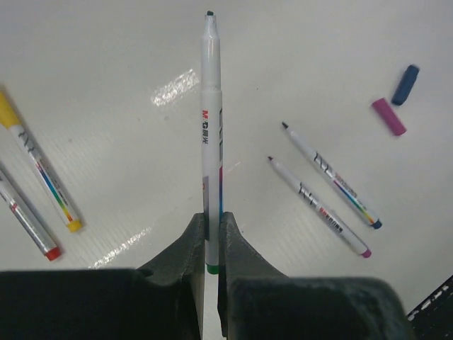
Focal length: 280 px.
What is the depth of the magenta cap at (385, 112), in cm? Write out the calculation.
Real span ≈ 4.1 cm
Endpoints: (377, 100), (401, 133)
Span in the image = √((401 - 377)² + (133 - 100)²) = 41 px
Depth = focal length × real span / span in the image = 280 × 4.1 / 41 = 28.0 cm
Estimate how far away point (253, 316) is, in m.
0.03
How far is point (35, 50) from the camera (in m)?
0.24
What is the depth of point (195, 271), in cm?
7.8
